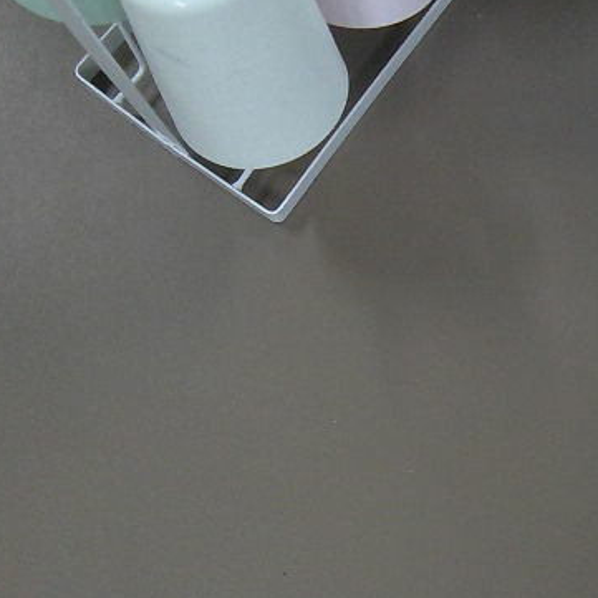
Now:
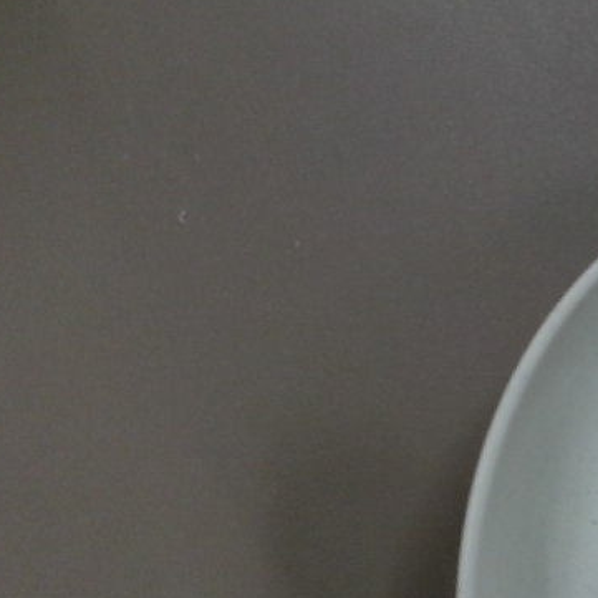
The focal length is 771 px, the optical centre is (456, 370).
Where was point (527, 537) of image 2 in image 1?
out of view
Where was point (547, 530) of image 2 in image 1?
out of view
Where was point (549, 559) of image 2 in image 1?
out of view
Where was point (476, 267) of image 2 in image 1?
out of view
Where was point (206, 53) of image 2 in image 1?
out of view
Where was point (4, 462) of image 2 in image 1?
out of view
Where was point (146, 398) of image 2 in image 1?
out of view
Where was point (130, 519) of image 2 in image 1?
out of view
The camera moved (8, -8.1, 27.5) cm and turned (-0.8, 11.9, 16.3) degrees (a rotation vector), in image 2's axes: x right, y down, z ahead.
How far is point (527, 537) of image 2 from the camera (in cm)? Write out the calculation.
Match in image 1: out of view, so can't triangulate
Estimated depth ≈ 16.3 cm
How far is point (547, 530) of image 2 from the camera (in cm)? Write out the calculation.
Match in image 1: out of view, so can't triangulate
Estimated depth ≈ 16.6 cm
